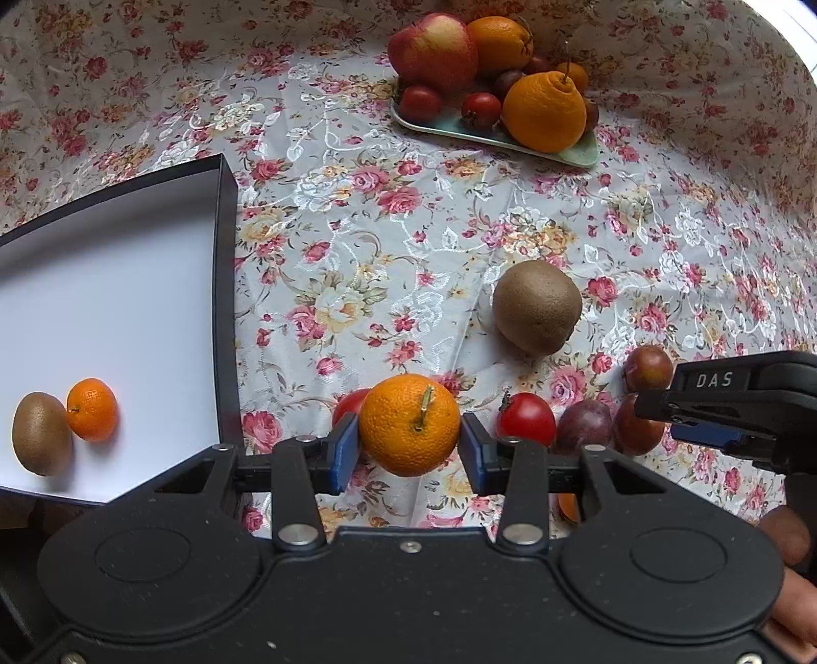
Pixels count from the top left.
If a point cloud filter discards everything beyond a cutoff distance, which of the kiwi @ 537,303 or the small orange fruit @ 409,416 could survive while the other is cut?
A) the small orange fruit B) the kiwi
A
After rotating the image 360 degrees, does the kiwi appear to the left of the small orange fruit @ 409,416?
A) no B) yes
A
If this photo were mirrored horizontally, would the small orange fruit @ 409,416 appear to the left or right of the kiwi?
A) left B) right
B
